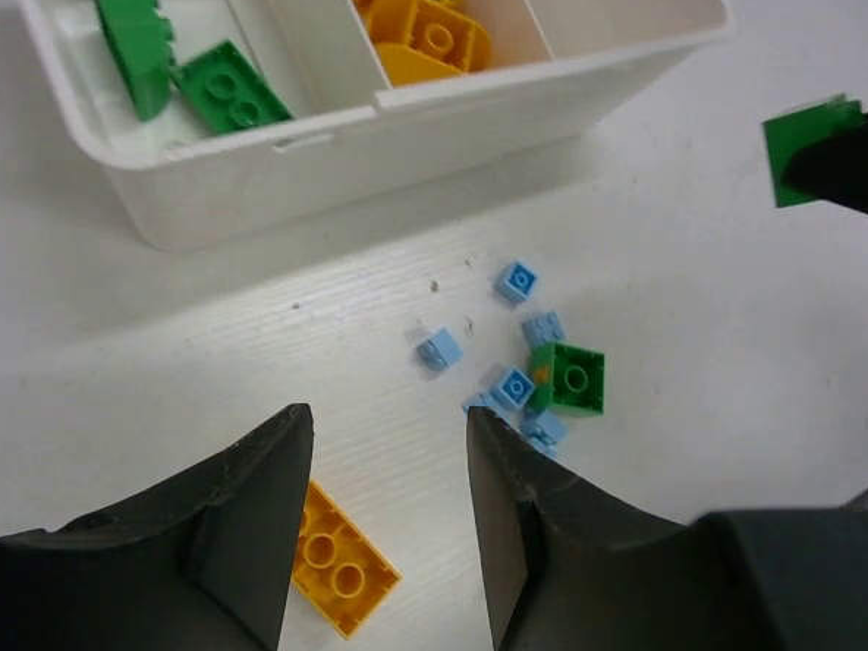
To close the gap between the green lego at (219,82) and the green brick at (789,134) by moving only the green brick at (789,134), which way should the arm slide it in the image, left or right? left
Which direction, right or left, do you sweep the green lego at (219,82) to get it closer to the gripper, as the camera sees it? right
